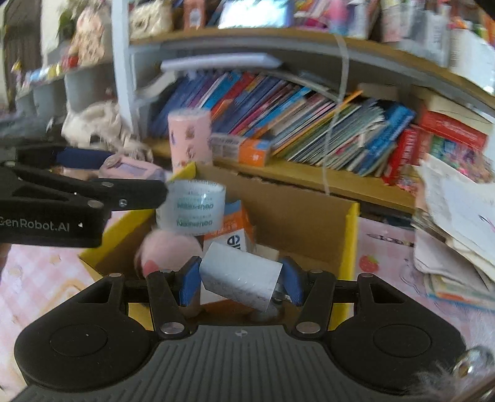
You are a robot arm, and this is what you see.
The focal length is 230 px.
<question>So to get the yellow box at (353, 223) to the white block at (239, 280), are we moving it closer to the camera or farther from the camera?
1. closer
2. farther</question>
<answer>1.</answer>
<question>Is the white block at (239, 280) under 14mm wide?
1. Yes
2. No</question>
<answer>2.</answer>
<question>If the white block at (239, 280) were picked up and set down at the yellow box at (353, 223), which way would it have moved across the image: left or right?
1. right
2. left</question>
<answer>1.</answer>
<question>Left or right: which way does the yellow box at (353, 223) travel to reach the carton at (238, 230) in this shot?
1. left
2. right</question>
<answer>1.</answer>
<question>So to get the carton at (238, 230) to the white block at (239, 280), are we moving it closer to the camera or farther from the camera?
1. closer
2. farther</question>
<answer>1.</answer>
